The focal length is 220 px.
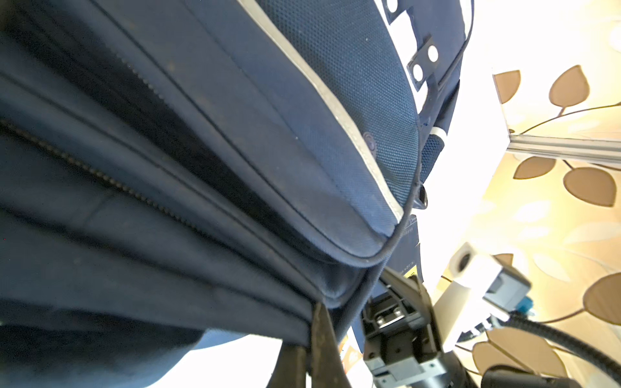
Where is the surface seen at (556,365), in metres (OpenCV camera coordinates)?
(0.492, 0.320, 0.432)

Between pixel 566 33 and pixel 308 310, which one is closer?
pixel 308 310

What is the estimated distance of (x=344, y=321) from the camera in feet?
0.33

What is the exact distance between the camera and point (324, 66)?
0.307ft

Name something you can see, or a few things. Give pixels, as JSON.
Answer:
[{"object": "navy tag", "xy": [408, 272]}]

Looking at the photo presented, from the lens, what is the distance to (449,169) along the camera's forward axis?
0.44 m

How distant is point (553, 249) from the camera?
19.42 inches

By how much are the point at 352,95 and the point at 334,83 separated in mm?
13

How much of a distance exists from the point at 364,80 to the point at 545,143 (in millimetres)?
717

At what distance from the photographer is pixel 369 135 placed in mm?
119

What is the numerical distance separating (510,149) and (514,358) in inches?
19.27

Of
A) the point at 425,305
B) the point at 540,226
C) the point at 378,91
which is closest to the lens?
the point at 378,91

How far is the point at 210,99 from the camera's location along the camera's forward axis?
0.06 meters

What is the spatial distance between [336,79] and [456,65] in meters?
0.23

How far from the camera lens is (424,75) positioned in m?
0.22

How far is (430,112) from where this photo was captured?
256 mm

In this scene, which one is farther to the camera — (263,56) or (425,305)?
(425,305)

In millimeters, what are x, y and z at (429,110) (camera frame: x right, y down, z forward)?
(139, -91, 253)
